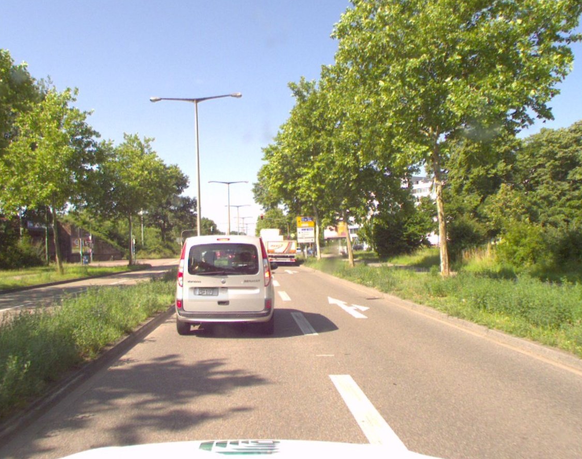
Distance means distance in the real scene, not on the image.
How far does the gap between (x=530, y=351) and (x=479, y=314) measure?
229cm

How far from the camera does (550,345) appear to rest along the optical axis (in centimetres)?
737

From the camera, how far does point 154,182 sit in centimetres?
4770

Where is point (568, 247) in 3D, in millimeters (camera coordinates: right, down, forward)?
(11623, 793, 22978)

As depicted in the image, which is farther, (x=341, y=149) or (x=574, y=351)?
(x=341, y=149)

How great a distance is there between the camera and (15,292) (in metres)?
18.6

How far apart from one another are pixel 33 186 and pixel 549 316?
2517cm

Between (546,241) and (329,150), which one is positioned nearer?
(546,241)

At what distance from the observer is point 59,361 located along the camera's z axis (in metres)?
5.30

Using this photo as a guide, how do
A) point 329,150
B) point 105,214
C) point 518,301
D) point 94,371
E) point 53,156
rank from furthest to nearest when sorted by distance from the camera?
point 105,214
point 329,150
point 53,156
point 518,301
point 94,371

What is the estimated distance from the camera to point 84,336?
6.30 meters

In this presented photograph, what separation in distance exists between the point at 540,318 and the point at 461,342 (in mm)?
1654

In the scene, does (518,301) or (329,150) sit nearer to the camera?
(518,301)

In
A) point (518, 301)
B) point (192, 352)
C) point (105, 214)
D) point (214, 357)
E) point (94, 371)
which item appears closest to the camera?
point (94, 371)

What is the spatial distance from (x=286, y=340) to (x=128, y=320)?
2713 mm

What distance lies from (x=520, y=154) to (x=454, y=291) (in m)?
79.1

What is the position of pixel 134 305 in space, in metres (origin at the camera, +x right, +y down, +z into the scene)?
(-3.43, 1.63, 10.39)

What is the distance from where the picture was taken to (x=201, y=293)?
8.11 m

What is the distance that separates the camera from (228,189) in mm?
65342

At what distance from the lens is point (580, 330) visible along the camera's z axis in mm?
7118

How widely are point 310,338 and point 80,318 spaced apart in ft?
12.1

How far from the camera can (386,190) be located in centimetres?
3104

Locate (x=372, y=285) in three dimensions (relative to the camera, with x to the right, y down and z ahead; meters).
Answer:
(2.72, 1.97, 18.12)
